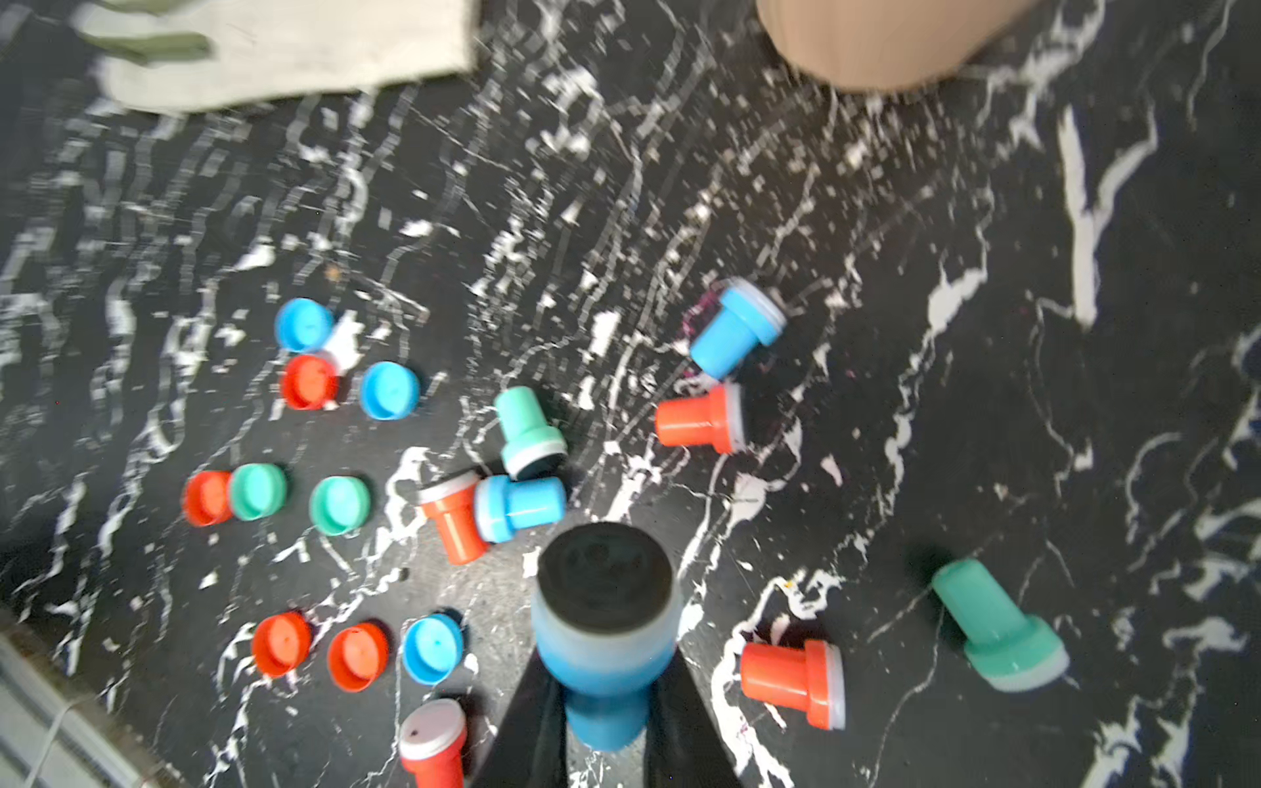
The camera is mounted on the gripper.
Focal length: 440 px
Tell me if the blue cap at x=304, y=321 would slide into a 2 centimeters opening without touching the sides. Answer yes or no. Answer: no
